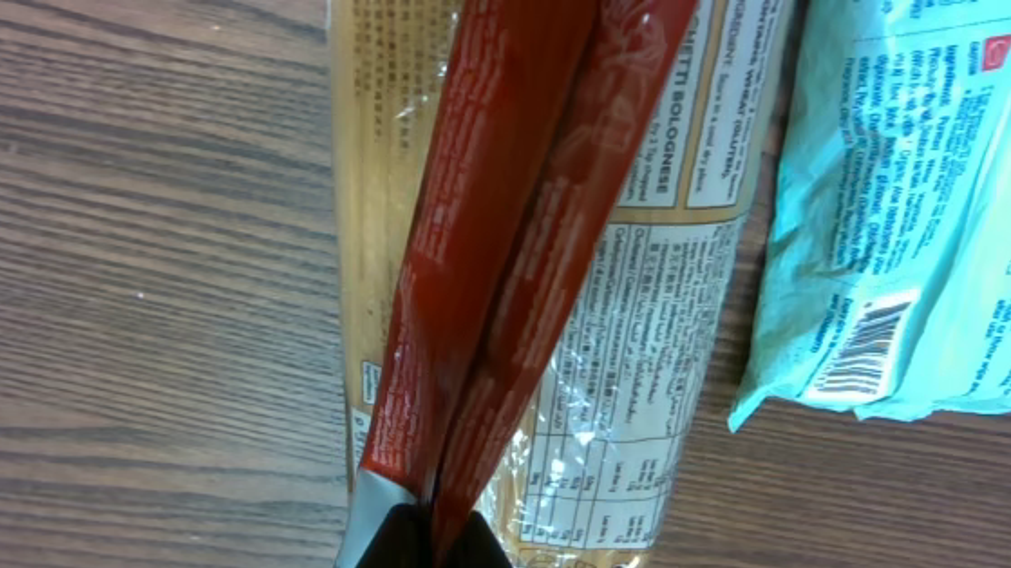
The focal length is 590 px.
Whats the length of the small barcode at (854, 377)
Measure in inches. approximately 1.1 in
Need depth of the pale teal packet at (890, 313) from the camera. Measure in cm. approximately 11.7 cm
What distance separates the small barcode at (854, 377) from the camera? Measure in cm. approximately 12.6 cm
